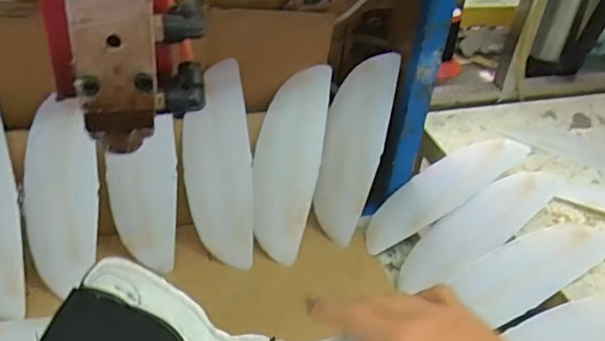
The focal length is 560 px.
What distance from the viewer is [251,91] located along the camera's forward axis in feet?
2.705

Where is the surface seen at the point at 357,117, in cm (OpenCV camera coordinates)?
(6.3, -6.0, 64.5)

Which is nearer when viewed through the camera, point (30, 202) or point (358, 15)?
point (30, 202)

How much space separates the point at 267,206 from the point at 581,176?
389 mm

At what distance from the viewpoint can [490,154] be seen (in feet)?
2.235

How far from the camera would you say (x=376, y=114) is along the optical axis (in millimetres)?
636

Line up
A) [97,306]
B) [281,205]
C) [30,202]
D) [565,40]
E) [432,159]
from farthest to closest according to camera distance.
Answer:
[565,40]
[432,159]
[281,205]
[30,202]
[97,306]

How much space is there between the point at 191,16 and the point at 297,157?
1.222 ft

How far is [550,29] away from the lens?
90.6 cm

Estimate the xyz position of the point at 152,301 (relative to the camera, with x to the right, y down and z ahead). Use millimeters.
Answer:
(-99, 86, 371)

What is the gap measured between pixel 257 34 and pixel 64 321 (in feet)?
1.763

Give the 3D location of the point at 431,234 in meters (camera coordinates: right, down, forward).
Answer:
(0.144, 0.072, 0.629)

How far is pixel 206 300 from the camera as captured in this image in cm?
55.5

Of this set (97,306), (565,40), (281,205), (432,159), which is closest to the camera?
(97,306)

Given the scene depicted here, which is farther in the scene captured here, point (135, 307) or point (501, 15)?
point (501, 15)

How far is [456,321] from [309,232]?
1.193ft

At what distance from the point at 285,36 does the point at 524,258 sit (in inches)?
17.26

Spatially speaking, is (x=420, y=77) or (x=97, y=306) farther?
(x=420, y=77)

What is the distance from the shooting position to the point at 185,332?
1.192 feet

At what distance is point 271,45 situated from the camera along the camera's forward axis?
803 mm

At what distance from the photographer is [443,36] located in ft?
1.905

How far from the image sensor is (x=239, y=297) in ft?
1.855

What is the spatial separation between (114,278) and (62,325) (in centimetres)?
4.5
